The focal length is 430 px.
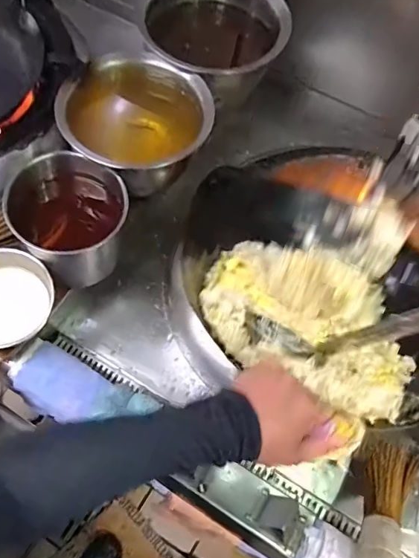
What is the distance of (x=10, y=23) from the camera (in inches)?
40.32

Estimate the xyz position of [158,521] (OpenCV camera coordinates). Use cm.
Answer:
(-15.9, 77.7, 125.8)

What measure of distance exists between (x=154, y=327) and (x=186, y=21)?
62.1cm

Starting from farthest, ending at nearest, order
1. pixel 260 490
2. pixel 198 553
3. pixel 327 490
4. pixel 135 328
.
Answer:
1. pixel 198 553
2. pixel 135 328
3. pixel 327 490
4. pixel 260 490

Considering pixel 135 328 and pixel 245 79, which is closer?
pixel 135 328

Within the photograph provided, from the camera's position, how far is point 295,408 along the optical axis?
0.417 m

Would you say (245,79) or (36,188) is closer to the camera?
(36,188)

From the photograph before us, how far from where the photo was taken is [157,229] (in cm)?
89.6

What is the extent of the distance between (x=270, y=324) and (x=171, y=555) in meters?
0.989

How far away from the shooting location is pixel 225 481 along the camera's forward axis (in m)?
0.623

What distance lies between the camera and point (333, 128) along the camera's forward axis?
3.727 ft

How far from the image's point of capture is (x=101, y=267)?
2.537ft

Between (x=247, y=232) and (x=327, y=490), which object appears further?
(x=247, y=232)

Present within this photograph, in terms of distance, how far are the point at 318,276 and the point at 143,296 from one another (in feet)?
1.122

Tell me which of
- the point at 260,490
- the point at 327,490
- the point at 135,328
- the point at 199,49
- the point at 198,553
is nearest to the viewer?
the point at 260,490

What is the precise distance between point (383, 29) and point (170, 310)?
0.702 m

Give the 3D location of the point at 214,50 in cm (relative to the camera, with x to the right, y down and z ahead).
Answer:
(-0.2, -48.2, 107.8)

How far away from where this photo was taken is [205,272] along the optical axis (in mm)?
660

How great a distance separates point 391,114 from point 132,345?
2.483 feet

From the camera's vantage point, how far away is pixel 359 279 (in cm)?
61.2

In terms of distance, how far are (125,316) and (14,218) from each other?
0.266 meters

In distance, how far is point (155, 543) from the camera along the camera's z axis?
4.026ft

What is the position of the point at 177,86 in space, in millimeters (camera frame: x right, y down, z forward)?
(-65, -325, 839)
